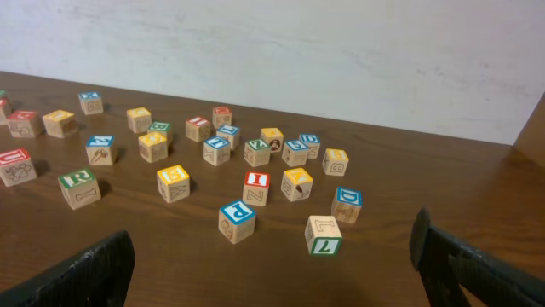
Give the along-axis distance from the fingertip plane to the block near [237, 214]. 0.168 m from the fingertips.
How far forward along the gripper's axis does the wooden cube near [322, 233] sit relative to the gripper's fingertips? Around 0.154 m forward.
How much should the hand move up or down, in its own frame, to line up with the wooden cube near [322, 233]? Move the gripper 0.124 m down.
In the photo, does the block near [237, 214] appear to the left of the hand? yes
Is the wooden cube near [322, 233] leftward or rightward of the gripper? The wooden cube near [322, 233]? right.
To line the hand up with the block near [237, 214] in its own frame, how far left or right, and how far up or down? Go 0.035 m left and 0.111 m down.
